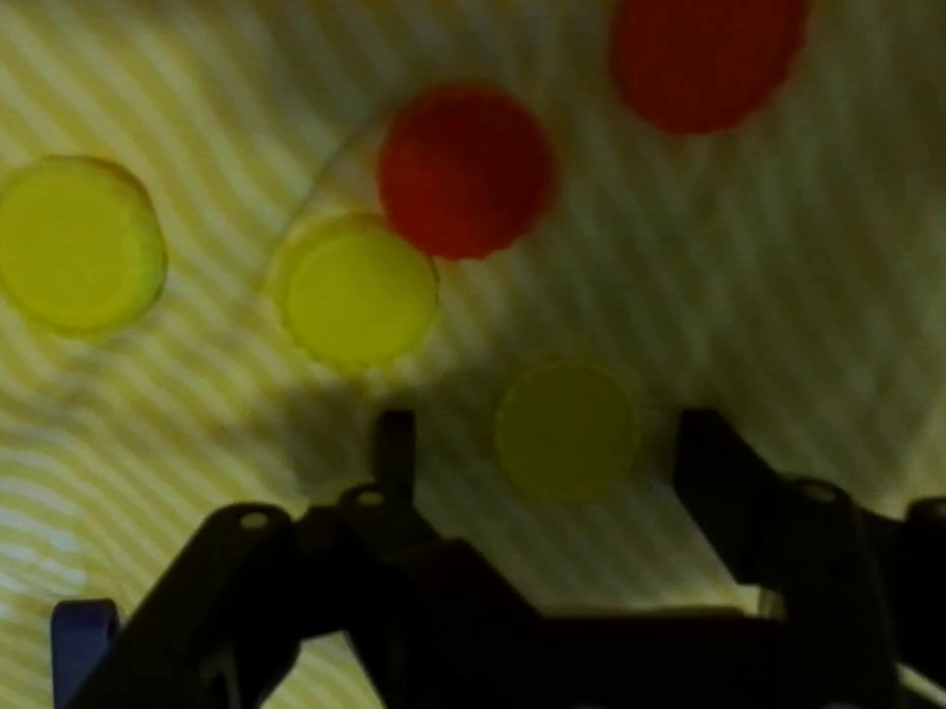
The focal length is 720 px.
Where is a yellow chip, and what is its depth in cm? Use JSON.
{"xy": [77, 254], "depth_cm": 13.2}
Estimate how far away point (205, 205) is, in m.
0.13
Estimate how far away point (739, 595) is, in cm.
17.3
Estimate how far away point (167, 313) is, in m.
0.14
